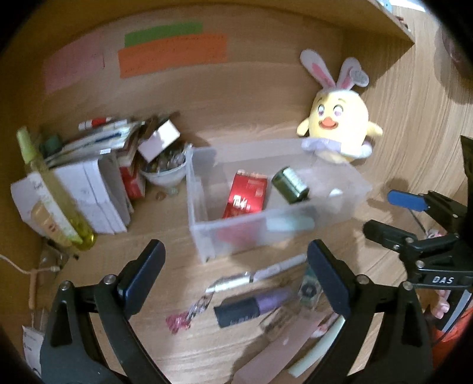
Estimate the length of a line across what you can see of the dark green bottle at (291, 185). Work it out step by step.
Real size ≈ 3.9 cm
Edge pixels: (281, 194), (300, 178)
Size in the image = √((300 − 281)² + (194 − 178)²) = 25 px
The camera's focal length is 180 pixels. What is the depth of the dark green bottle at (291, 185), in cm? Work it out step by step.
Distance from the camera = focal length × real size / size in the image = 180 × 3.9 / 25 = 28.1 cm
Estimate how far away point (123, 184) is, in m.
0.253
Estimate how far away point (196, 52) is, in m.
0.257
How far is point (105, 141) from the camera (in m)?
0.201
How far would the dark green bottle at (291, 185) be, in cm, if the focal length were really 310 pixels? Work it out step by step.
Distance from the camera = focal length × real size / size in the image = 310 × 3.9 / 25 = 48.4 cm
